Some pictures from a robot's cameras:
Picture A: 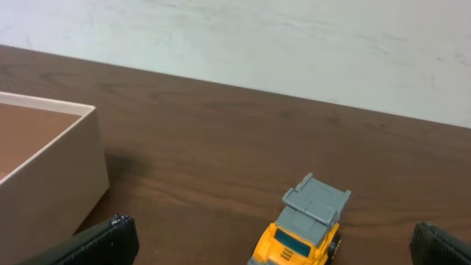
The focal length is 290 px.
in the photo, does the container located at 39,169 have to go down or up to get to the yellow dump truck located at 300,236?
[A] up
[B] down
[B]
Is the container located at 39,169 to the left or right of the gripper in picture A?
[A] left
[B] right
[A]
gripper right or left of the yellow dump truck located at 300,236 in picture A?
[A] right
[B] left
[B]
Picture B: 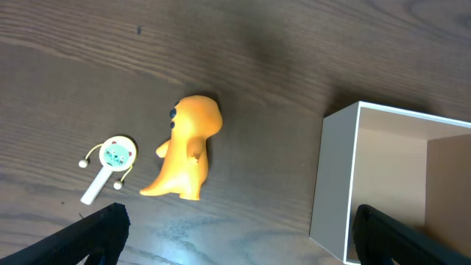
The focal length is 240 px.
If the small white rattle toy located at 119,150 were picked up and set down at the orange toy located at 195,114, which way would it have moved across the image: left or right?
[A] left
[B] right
[B]
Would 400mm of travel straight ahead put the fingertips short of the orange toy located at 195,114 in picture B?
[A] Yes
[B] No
[B]
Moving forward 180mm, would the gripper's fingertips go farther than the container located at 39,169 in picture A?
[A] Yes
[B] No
[A]
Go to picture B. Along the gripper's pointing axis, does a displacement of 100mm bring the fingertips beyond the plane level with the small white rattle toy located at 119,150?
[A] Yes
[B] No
[B]
